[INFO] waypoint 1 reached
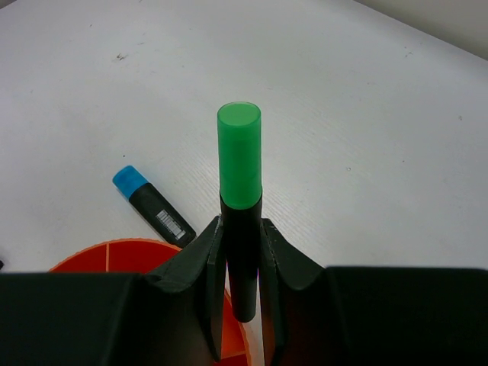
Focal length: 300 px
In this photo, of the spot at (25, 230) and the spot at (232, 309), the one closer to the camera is the spot at (232, 309).
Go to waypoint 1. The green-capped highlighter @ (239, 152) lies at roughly 95 mm from the camera.
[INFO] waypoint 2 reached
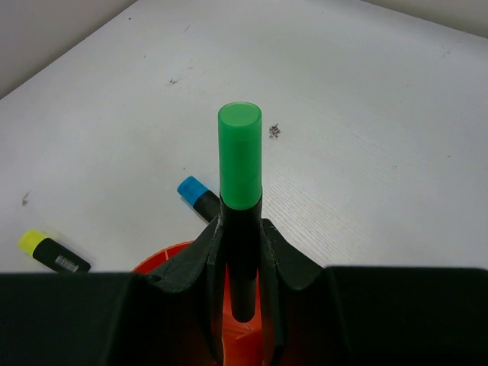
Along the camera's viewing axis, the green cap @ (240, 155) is 96 mm out.
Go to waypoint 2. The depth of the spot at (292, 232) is 299 mm.
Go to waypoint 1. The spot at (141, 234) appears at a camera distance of 284 mm.
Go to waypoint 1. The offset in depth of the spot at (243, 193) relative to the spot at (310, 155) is -200 mm.
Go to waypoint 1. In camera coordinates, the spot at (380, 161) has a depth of 291 mm.
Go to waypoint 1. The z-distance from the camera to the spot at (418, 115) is 311 mm.
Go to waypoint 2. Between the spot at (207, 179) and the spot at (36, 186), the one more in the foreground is the spot at (207, 179).
